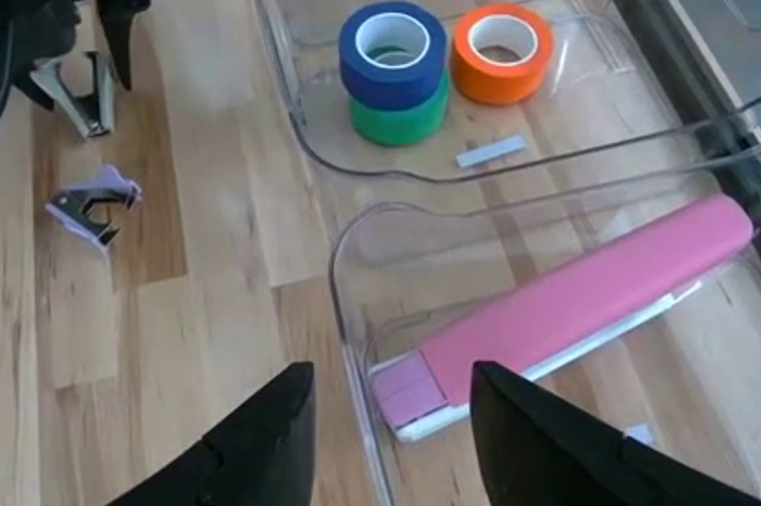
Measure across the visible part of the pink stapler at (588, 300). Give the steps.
Real size ≈ 17.6 cm
Edges: (380, 407), (749, 218)
Size in the image = √((749 − 380)² + (407 − 218)²) = 415 px
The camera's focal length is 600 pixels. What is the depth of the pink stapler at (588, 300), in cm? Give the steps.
Distance from the camera = focal length × real size ÷ size in the image = 600 × 17.6 ÷ 415 = 25.4 cm
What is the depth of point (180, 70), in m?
0.402
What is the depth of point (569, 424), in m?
0.079
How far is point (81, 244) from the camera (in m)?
0.350
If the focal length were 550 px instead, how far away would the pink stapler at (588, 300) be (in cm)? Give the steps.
Distance from the camera = focal length × real size ÷ size in the image = 550 × 17.6 ÷ 415 = 23.3 cm
